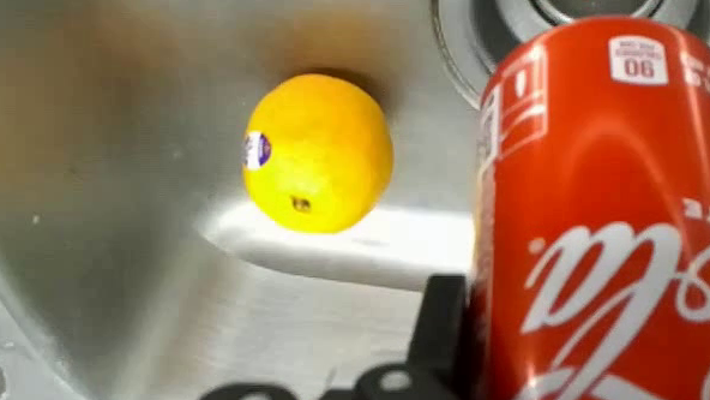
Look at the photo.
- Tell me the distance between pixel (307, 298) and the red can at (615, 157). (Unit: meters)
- 0.274 metres.
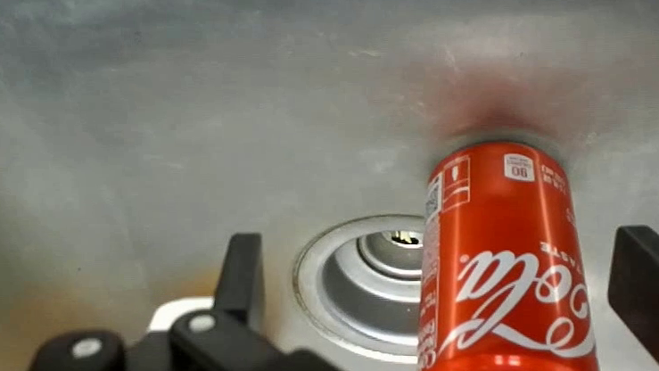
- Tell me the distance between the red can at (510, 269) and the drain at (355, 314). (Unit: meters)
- 0.172 metres.
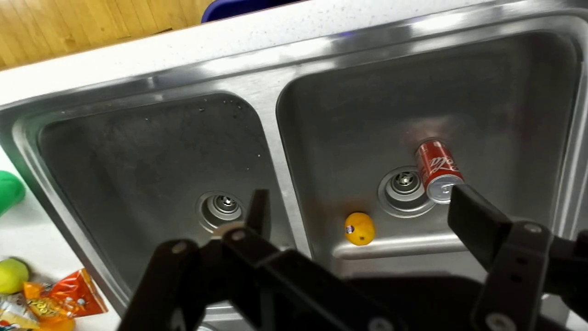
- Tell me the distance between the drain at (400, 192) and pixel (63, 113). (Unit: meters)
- 0.585 metres.
